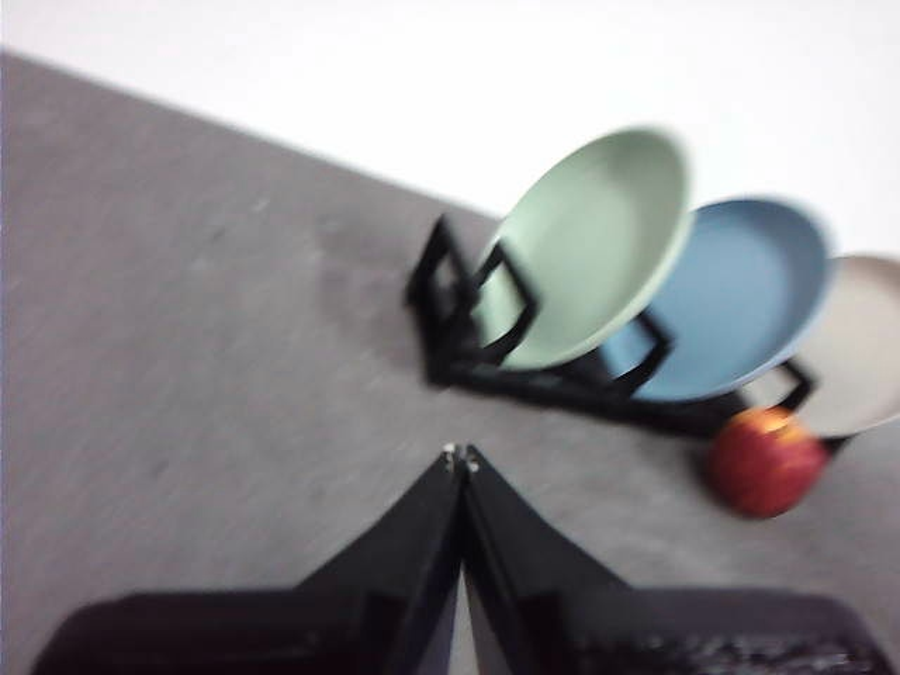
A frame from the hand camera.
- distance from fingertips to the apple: 363mm
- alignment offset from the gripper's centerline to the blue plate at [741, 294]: right by 225mm and down by 75mm
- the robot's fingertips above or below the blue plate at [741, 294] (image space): below
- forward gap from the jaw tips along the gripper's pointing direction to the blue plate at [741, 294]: 378mm
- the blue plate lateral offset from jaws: right by 225mm
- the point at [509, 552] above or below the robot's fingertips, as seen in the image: below
